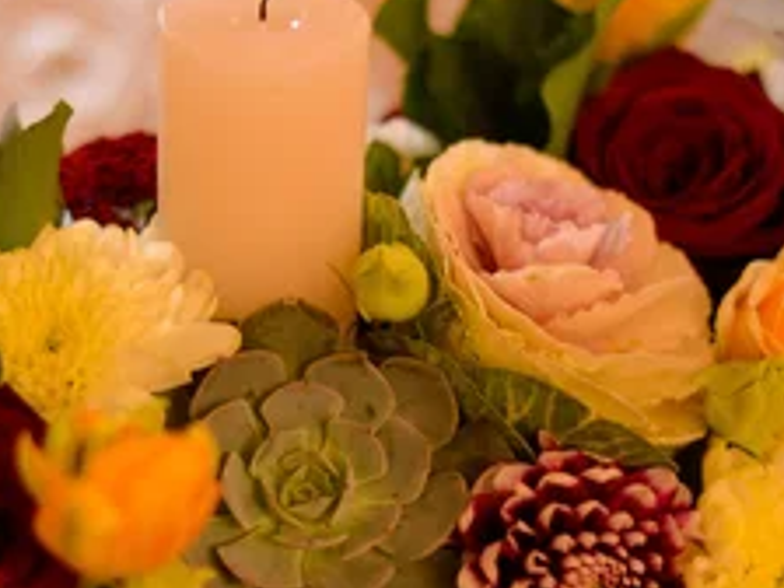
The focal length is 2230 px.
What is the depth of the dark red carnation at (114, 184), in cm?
84.7
